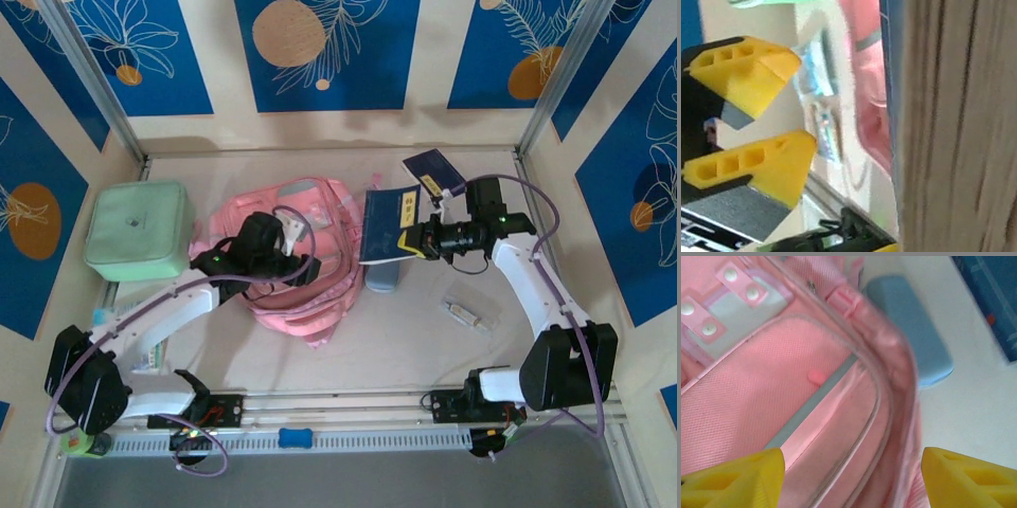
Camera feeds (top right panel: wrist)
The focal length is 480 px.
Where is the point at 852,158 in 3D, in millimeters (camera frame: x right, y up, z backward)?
(7, -42, -661)

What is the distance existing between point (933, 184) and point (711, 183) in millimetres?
210

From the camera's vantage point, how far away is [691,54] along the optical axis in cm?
31.7

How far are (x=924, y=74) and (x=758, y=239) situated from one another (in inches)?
9.45

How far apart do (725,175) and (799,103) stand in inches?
24.74

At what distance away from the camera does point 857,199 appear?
66.9 centimetres

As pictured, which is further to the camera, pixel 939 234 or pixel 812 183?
pixel 812 183

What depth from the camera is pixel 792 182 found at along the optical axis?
0.257 meters

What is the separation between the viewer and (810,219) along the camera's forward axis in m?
0.888

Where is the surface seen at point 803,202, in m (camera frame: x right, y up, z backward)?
(-0.079, -0.137, -0.911)

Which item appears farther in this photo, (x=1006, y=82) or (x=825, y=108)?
(x=825, y=108)

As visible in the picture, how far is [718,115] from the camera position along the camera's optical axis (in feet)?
1.092

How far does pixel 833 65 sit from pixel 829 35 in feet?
0.137

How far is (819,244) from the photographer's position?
2.003 ft

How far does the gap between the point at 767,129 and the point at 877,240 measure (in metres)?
0.330

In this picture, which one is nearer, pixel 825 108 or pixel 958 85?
pixel 958 85

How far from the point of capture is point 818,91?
714 millimetres

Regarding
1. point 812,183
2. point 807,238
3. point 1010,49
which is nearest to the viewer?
point 1010,49

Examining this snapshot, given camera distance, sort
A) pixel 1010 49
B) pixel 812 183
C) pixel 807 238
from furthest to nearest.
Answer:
1. pixel 812 183
2. pixel 807 238
3. pixel 1010 49

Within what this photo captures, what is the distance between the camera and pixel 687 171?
0.843ft

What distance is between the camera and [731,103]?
1.071 ft

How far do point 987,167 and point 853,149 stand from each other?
599 mm

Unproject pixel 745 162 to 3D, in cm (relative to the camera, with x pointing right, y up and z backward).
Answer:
(-5.0, -1.8, -25.0)
